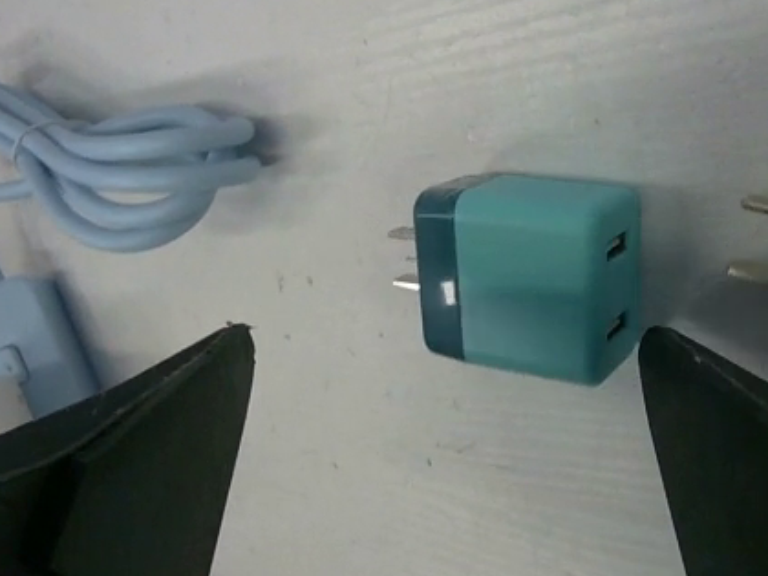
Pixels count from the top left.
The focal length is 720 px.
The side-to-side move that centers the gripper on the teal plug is 2 cm right.
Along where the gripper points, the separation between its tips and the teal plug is 1 cm.
